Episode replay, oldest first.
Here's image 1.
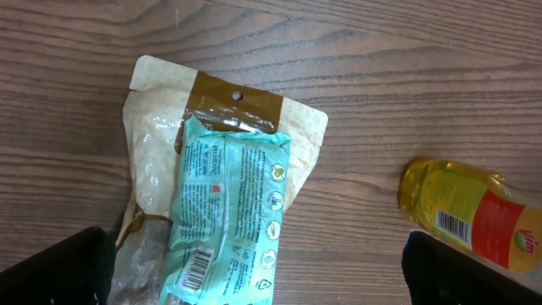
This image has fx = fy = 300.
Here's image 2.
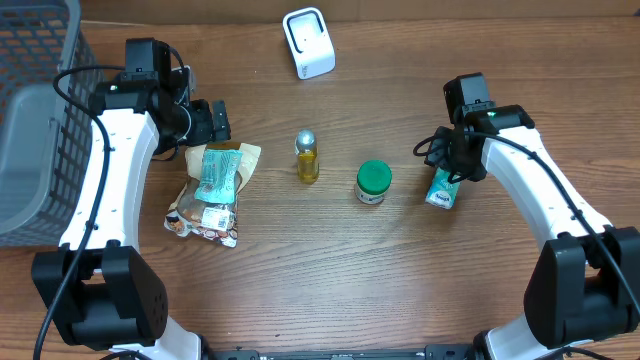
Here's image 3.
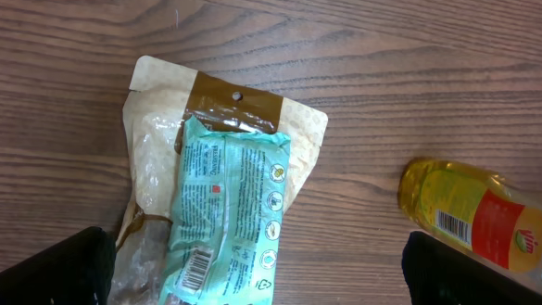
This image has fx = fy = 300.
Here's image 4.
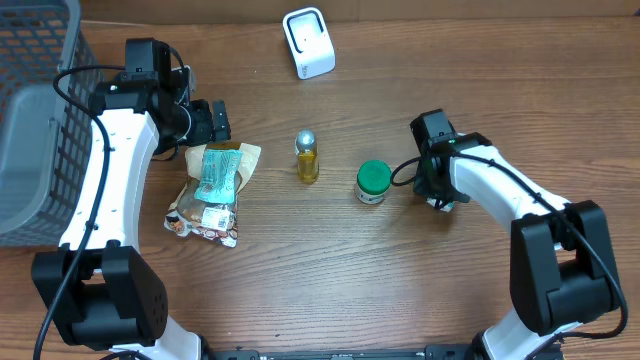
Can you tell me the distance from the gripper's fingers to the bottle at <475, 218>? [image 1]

18.6 centimeters.

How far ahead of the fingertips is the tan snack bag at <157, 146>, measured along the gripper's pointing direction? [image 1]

11.3 centimeters.

